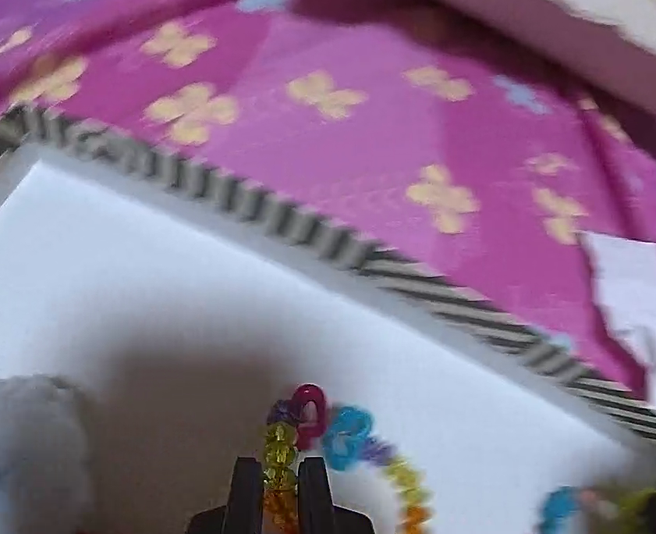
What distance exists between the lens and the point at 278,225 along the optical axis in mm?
167

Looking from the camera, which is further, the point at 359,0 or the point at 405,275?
the point at 359,0

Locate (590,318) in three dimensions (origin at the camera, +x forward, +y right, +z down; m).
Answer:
(0.237, 0.146, 0.023)

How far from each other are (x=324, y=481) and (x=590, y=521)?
156 mm

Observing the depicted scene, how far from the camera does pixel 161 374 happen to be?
0.151 metres

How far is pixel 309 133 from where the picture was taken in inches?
9.13

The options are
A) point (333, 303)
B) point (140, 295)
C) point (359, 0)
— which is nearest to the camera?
point (140, 295)

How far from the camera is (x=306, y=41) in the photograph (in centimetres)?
27.4

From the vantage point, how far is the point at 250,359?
16.4cm

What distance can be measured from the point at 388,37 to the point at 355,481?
0.918 feet

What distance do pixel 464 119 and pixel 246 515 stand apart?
0.264 meters

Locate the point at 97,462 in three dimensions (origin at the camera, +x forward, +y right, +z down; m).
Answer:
(0.130, -0.073, 0.060)

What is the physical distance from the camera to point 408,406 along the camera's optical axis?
0.173m

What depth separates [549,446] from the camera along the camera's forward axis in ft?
0.606

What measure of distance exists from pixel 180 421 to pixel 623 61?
0.367m

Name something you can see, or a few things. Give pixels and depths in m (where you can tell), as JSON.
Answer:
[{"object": "rainbow bead bracelet", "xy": [400, 482]}, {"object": "striped-rim box", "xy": [219, 191], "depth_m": 0.163}]

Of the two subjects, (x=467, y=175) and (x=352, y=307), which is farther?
(x=467, y=175)

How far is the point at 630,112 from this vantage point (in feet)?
1.268
